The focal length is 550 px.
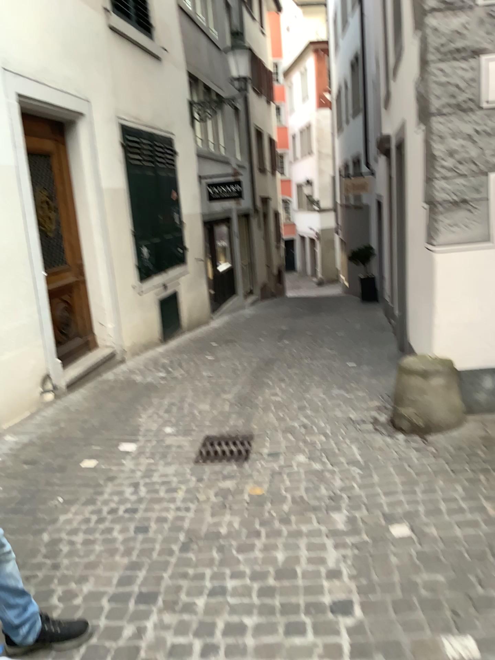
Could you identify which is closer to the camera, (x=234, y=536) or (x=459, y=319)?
(x=234, y=536)

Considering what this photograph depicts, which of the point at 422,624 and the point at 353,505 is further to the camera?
the point at 353,505

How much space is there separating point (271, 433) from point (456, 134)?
2387 millimetres

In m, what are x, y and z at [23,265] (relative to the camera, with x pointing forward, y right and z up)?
(4.73, -1.94, 0.54)

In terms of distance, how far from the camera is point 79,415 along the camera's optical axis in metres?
4.71

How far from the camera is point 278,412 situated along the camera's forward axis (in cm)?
448

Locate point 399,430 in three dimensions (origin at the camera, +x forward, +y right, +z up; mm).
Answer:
(3771, 1040, -705)

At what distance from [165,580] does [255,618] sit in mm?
491

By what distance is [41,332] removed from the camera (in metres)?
4.92

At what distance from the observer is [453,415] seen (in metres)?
3.66

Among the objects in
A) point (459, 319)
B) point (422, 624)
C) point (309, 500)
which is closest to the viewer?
point (422, 624)

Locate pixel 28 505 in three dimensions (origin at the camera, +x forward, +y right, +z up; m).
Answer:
(3.20, -1.29, -1.03)

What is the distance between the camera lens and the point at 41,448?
13.2ft

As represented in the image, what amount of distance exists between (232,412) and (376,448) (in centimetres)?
143

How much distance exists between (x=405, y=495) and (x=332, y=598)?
900mm

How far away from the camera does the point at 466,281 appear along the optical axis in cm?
363

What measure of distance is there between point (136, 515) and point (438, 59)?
3.25 m

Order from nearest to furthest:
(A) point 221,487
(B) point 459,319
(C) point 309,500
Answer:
(C) point 309,500, (A) point 221,487, (B) point 459,319

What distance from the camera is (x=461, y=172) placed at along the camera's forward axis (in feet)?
11.5

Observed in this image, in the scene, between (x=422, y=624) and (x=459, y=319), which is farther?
(x=459, y=319)

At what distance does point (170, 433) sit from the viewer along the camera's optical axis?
13.9 ft

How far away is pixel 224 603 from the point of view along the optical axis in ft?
7.27

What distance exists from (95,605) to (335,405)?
2.65 metres
